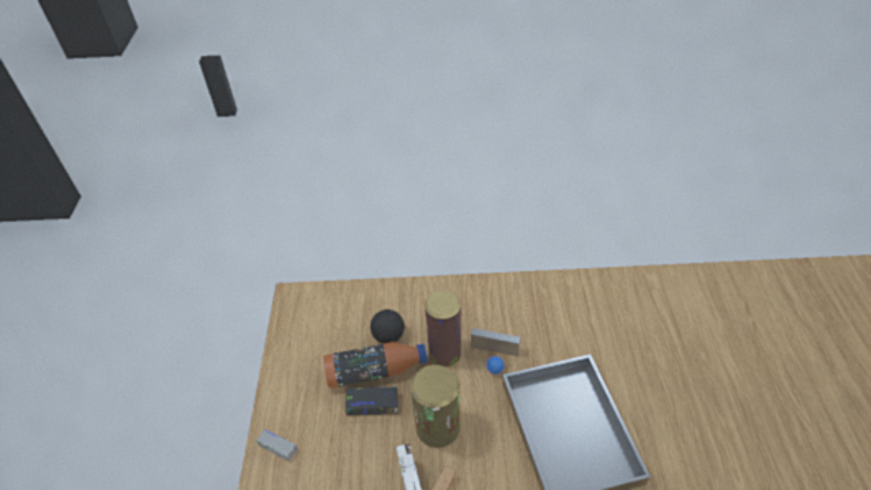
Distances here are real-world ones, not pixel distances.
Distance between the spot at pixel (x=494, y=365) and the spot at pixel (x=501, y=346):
4.1 centimeters
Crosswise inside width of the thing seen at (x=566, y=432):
13.3 centimeters
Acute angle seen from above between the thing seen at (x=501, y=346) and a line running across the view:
15°
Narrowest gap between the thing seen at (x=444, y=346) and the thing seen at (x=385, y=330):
4.5 centimeters
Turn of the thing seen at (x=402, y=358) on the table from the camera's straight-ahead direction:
81°
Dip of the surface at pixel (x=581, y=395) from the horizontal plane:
0°
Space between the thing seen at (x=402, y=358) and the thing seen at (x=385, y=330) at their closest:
0.8 centimeters
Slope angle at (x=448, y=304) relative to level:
1°
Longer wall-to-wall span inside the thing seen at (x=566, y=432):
19.3 centimeters
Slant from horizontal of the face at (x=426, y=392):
1°
